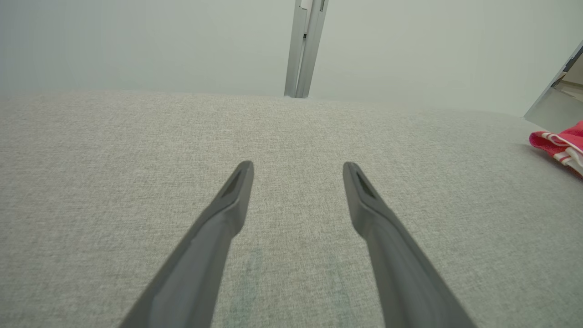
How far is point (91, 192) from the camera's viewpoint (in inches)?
6.10

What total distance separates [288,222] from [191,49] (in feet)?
1.775

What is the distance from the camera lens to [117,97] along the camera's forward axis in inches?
10.95

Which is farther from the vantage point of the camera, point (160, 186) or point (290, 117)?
point (290, 117)

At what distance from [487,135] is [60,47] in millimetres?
877

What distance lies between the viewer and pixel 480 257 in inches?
6.35

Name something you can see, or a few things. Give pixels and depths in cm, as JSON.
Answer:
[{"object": "metal post", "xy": [304, 45], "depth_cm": 58.2}]

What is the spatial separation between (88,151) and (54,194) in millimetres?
49

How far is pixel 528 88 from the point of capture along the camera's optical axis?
2.628 feet

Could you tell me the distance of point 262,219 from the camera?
0.158 m

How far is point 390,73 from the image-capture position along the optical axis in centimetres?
66.8

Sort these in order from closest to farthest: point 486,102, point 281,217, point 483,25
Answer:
point 281,217 → point 483,25 → point 486,102

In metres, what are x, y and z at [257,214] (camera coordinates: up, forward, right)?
(-0.043, 0.161, -0.026)

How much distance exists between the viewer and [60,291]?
10.7 cm

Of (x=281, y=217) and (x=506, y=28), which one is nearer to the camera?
(x=281, y=217)

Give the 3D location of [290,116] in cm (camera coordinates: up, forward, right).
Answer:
(5.2, 28.9, -0.2)

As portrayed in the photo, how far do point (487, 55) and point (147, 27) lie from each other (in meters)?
0.977

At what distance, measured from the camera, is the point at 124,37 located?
0.487 m
